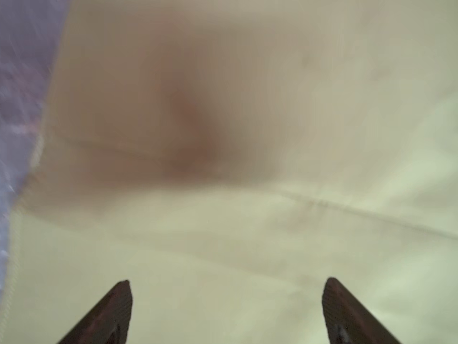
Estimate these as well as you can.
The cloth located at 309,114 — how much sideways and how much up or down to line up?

Right 6.0 centimeters and up 3.3 centimeters

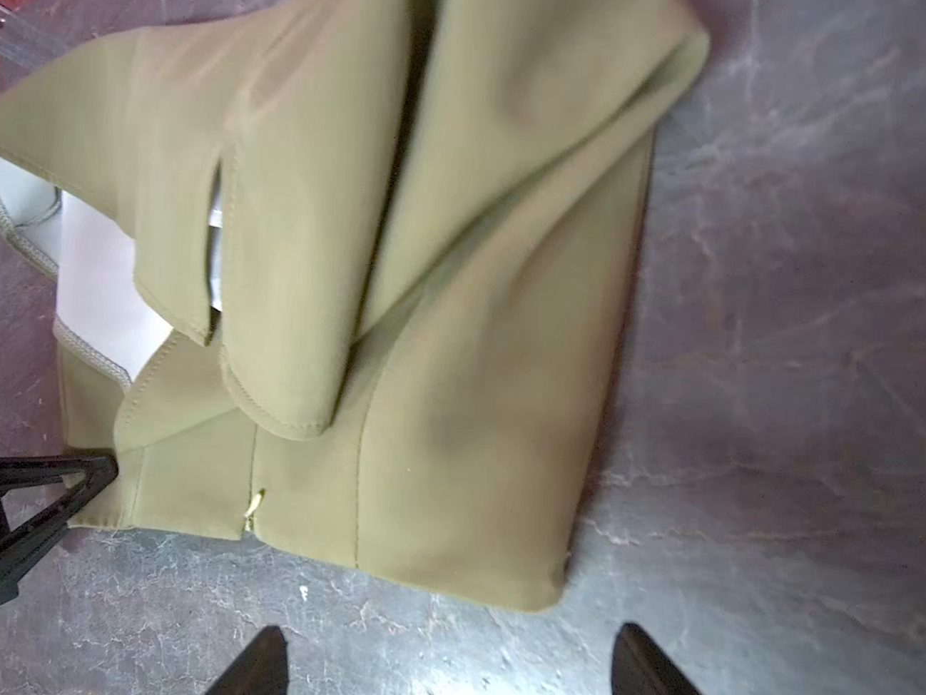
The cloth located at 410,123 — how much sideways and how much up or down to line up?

Left 1.1 centimeters and up 8.9 centimeters

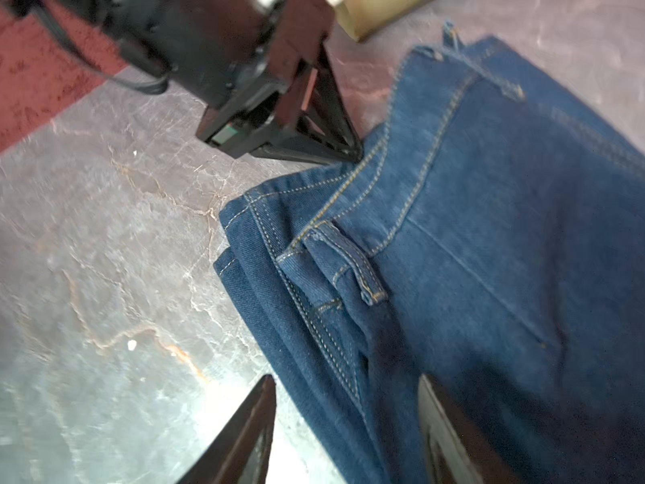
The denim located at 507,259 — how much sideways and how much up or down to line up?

Right 8.1 centimeters and up 1.8 centimeters

